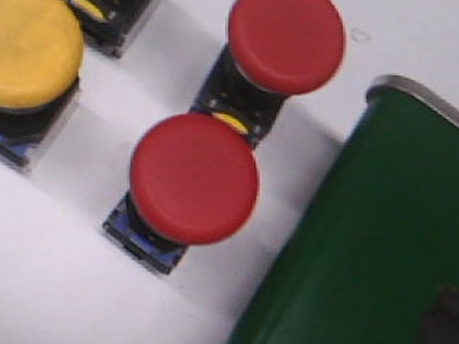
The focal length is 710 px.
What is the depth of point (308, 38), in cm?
22.2
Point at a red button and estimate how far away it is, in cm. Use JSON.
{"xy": [192, 167], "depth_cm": 20.5}
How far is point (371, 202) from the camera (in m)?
0.219
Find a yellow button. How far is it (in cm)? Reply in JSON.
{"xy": [15, 44], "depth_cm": 20.2}
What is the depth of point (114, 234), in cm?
25.3
